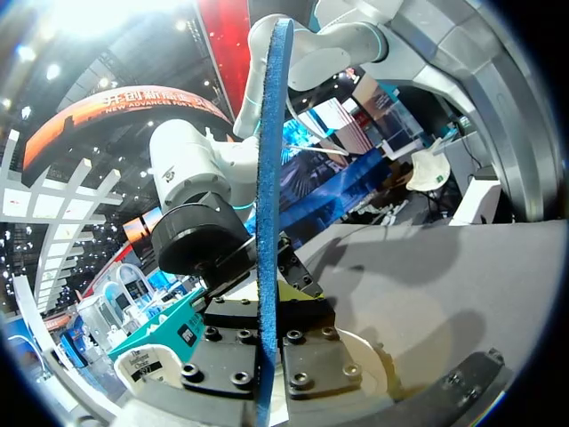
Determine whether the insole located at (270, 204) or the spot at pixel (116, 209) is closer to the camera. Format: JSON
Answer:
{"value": "insole located at (270, 204)"}
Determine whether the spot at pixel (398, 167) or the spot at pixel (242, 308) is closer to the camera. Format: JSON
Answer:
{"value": "spot at pixel (242, 308)"}
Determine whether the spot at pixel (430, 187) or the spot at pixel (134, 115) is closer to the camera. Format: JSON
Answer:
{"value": "spot at pixel (430, 187)"}
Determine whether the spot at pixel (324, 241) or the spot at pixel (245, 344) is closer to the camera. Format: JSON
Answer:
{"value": "spot at pixel (245, 344)"}
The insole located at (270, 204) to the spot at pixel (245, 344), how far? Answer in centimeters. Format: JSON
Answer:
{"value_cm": 5.7}
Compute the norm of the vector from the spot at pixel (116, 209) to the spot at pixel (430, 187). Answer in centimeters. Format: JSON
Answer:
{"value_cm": 817.5}
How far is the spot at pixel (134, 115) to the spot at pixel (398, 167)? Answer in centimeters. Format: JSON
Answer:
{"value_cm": 613.6}
